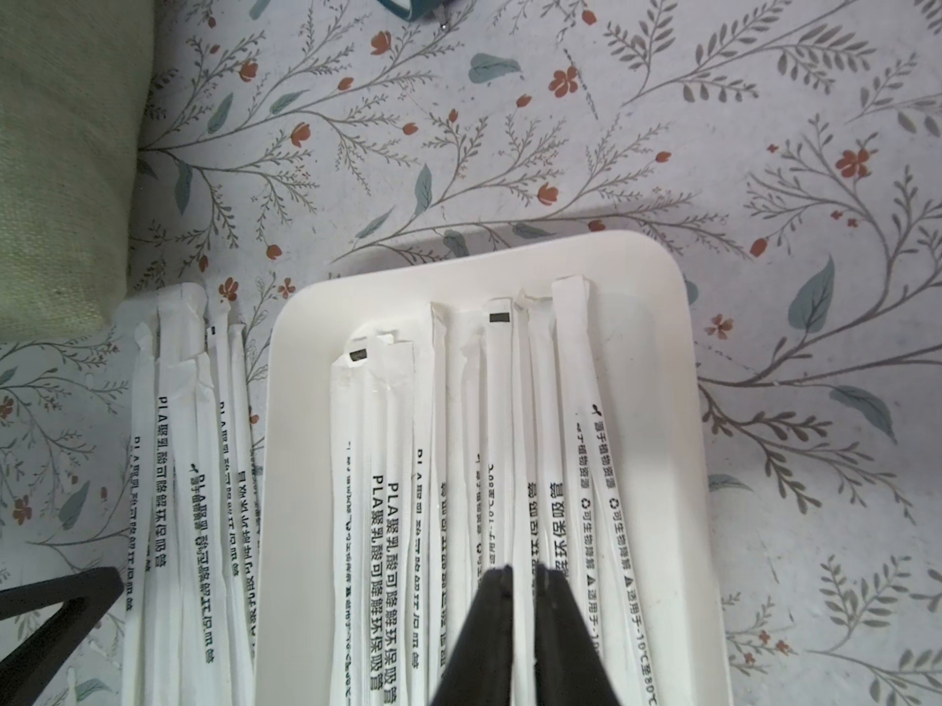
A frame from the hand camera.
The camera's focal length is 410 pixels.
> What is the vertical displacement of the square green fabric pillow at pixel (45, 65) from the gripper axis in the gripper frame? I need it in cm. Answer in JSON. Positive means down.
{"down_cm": -12.0}
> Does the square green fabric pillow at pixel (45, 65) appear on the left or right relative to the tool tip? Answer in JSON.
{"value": "left"}
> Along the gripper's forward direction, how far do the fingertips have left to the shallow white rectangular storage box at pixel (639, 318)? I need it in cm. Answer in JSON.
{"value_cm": 11.9}
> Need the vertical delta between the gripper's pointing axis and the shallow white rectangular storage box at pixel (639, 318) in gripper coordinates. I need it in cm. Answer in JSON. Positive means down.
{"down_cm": -1.8}
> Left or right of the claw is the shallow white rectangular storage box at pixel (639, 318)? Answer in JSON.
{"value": "right"}
